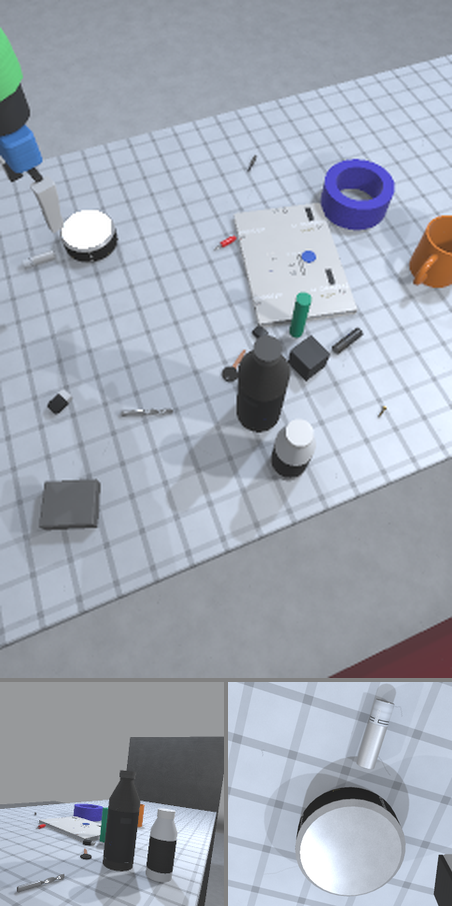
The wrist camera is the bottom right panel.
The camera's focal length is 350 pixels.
- Could you estimate how far the battery at (375,734) is from the camera in metres? Answer in JSON.
- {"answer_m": 0.254}
- I'm trying to tell which is farther from the camera, the can at (349,842) or the spot at pixel (233,873). Answer in JSON.
- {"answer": "spot at pixel (233,873)"}
- Let me know the depth of the spot at pixel (251,897). (in metres) Answer in JSON.
- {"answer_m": 0.317}
- The spot at pixel (325,695) and the spot at pixel (270,857): which of them is farther from the lens? Answer in JSON.
- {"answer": "spot at pixel (270,857)"}
- If you measured straight from the spot at pixel (251,897) to the battery at (375,734) with a ruler, what would you get in metres? Answer in JSON.
- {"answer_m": 0.186}
- Does the spot at pixel (445,722) lie beyond 0.1 m of the camera? Answer in JSON.
- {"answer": true}
- How far away does the spot at pixel (285,741) sit from the point where this was shot in metres? Answer in JSON.
- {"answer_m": 0.268}
